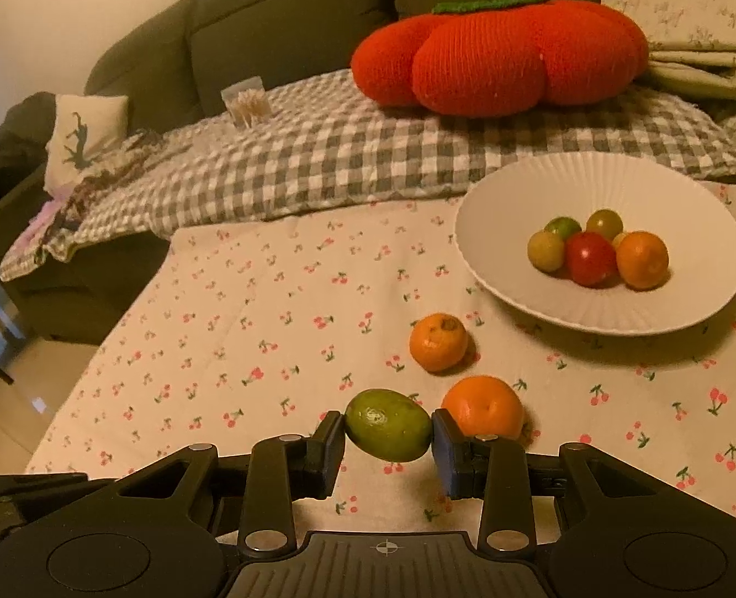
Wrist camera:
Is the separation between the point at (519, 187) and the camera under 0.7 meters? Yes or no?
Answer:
Yes
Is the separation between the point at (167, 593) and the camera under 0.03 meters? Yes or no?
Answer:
No
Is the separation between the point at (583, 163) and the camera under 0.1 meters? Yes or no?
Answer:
No
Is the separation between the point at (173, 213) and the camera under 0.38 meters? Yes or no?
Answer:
No
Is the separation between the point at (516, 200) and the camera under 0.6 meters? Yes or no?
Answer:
Yes
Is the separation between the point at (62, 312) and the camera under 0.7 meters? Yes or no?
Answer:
No
